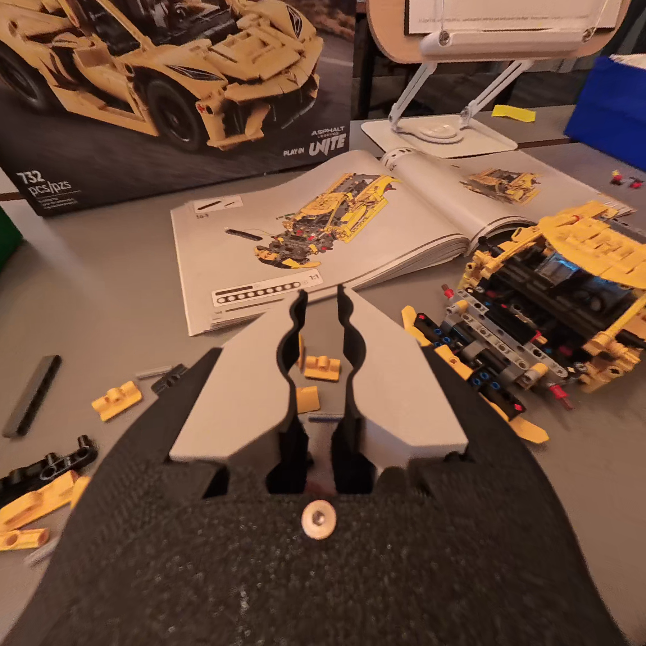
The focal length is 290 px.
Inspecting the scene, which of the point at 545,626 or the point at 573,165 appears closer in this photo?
the point at 545,626

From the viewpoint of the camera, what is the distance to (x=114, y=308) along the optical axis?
9.46 inches

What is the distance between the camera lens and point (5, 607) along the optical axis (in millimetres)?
132

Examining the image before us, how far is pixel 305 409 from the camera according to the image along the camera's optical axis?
188 millimetres

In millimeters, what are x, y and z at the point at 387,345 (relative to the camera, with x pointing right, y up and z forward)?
(22, -8, 96)

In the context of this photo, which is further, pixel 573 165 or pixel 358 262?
pixel 573 165

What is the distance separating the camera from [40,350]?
214 mm

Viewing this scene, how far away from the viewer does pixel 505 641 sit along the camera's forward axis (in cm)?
3.8

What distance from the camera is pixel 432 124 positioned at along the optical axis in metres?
0.489

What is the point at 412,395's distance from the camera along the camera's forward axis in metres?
0.078

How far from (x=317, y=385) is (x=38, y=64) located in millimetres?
352

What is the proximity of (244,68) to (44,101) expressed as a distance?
0.607 ft

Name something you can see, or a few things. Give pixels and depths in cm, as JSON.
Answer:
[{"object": "open instruction booklet", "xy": [318, 241], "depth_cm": 29.3}, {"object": "white stand", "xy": [440, 129], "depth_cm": 47.6}, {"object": "half-built toy car", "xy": [563, 301], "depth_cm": 19.6}, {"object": "long black beam", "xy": [33, 395], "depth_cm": 18.6}, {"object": "grey table", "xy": [105, 290], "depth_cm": 25.3}]

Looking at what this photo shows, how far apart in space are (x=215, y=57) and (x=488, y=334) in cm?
36.3

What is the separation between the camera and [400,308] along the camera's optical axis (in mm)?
246

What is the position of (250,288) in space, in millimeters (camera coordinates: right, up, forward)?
(-63, 30, 252)

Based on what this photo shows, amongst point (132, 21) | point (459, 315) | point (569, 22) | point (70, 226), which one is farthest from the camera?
point (569, 22)

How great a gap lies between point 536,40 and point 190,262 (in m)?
0.458
